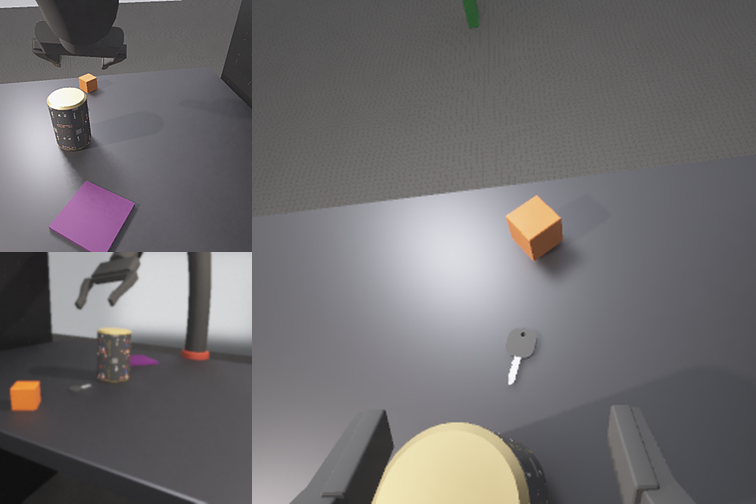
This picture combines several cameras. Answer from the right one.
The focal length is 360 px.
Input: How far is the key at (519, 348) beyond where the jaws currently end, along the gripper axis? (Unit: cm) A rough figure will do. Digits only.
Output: 16
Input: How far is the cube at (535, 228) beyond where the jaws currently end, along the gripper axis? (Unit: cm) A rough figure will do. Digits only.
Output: 21
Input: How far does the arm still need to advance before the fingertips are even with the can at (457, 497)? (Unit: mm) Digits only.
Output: 14
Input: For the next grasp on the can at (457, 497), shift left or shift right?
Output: left
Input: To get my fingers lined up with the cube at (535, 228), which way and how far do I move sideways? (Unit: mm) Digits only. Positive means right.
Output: +17
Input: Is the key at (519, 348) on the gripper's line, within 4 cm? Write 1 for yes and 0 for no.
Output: 0
